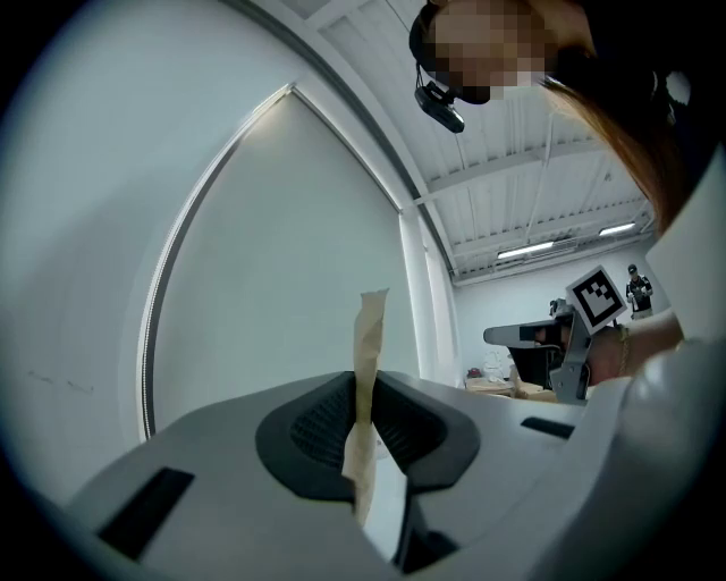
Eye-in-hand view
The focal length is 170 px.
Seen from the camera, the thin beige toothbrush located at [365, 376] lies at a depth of 9.5 cm.
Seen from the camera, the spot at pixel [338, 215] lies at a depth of 90.7 cm.
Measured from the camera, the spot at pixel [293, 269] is 59.3 cm away.
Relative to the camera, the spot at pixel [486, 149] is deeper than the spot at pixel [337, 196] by 42.9 cm.
